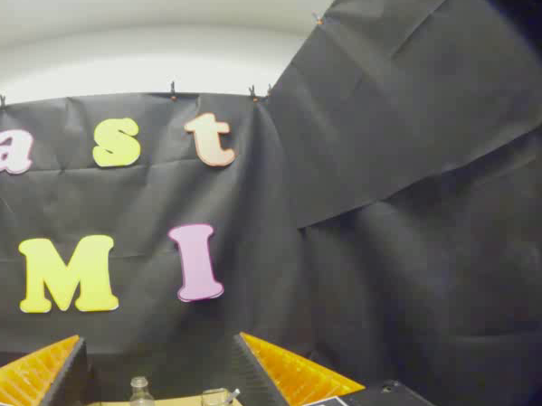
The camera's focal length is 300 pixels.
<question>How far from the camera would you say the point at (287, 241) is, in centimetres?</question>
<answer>I'd say 115.4 centimetres.</answer>
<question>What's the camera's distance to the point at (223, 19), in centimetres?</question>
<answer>Roughly 250.5 centimetres.</answer>
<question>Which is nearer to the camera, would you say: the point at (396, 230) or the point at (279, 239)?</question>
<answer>Pretty sure it's the point at (396, 230).</answer>
